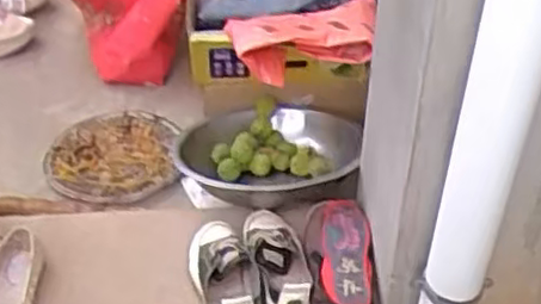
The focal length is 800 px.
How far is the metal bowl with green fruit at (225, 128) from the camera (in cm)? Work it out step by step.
Edges: (174, 151), (360, 162)
Real span ≈ 32.1 cm
Span in the image = √((360 − 174)² + (162 − 151)²) = 186 px
Depth = focal length × real span ÷ span in the image = 800 × 32.1 ÷ 186 = 138.1 cm
